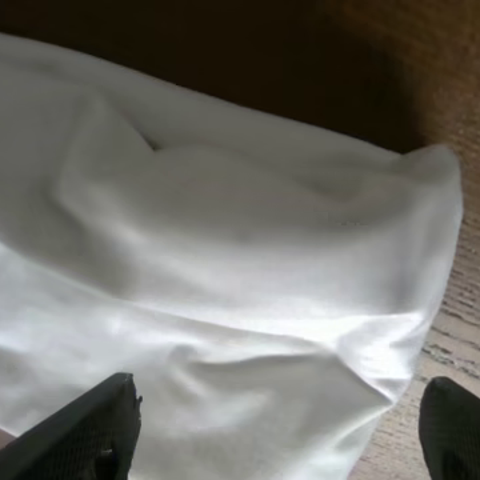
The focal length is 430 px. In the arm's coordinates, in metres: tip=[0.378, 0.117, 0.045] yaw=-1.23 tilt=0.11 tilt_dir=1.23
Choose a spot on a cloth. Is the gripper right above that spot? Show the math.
Cloth: pixel (236, 287)
Where the gripper would land: (287, 321)
Error right in the image ≈ -0.014 m
Error up in the image ≈ 0.011 m
Image right, in the arm's axes = (cos(yaw), sin(yaw)) = (cos(-1.23), sin(-1.23)) = (0.334, -0.942)
Image up, in the arm's axes = (-sin(yaw), cos(yaw)) = (0.942, 0.334)
Move = error right × image right + error up × image up = -0.014 × (0.334, -0.942) + 0.011 × (0.942, 0.334) = (0.006, 0.017) m
Target = tip + move = (0.378, 0.117) + (0.006, 0.017) = (0.384, 0.134) m
Distance to move = √(0.006² + 0.017²) = 0.018 m
Lined up (within 0.02 m)? 0.018 < 0.02, so yes
